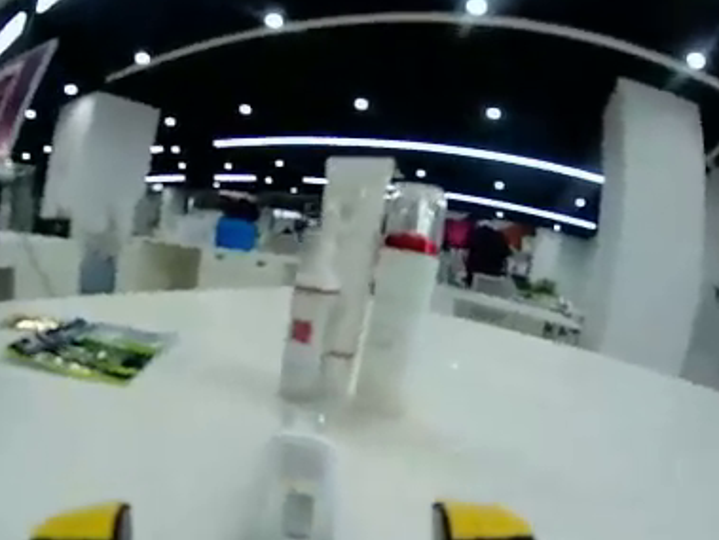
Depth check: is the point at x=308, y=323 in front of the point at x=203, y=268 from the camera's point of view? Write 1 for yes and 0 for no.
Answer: 1
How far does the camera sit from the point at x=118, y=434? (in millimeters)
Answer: around 174 mm
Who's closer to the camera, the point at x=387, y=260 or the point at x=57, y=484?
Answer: the point at x=57, y=484
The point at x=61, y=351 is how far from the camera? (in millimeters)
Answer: around 252 mm
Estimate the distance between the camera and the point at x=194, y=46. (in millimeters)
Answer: around 3147 mm
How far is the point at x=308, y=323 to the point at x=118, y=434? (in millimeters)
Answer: around 144 mm
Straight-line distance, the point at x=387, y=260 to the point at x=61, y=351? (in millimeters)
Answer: around 269 mm
